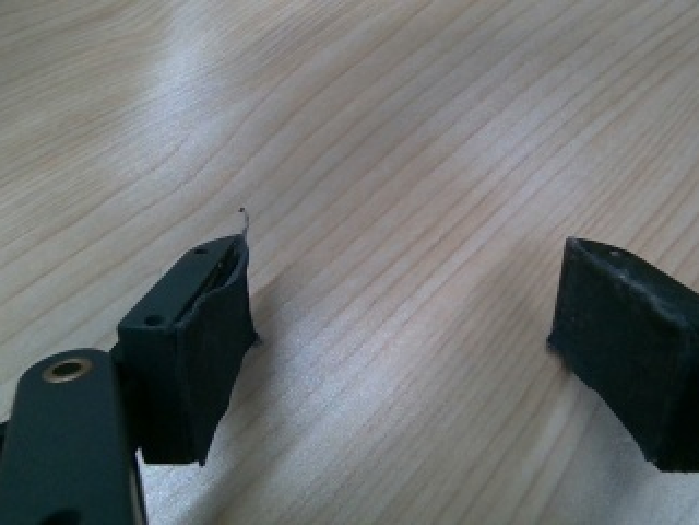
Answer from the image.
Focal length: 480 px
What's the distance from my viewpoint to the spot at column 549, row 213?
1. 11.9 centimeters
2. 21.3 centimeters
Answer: 1
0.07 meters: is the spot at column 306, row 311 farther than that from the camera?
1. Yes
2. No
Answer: 1
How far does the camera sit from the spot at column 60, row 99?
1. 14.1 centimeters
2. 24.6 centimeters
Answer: 1
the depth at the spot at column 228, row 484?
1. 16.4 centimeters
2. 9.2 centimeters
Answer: 2
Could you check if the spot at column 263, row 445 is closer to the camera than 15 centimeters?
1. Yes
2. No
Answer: 1
